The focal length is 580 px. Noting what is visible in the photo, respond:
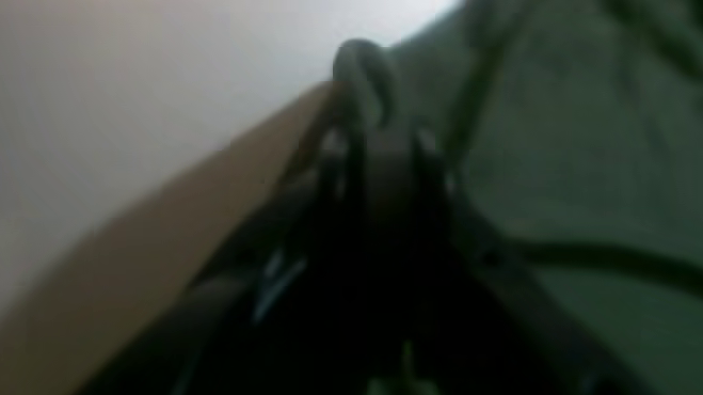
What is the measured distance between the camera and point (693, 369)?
22.9 centimetres

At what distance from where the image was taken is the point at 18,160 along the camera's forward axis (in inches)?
5.54

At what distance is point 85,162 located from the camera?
0.485 feet

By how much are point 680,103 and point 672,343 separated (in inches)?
4.28

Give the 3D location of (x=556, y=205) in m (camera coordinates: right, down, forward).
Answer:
(0.075, 0.003, 0.209)

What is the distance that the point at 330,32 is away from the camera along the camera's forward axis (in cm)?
18.9

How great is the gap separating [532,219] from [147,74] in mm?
133

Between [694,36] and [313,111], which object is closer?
[313,111]

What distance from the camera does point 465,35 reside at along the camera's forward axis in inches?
8.06

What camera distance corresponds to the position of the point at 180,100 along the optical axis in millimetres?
162

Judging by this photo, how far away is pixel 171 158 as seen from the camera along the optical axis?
0.16 metres

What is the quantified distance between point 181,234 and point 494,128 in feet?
0.36

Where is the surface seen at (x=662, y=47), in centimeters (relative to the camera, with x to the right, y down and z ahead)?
(14.2, -6.8, 25.7)

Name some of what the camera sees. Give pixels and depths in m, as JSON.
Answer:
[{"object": "t-shirt", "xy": [643, 159], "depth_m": 0.238}]

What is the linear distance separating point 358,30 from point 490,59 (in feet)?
0.16

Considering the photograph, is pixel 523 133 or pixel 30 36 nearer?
pixel 30 36

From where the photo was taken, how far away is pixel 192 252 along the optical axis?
157mm
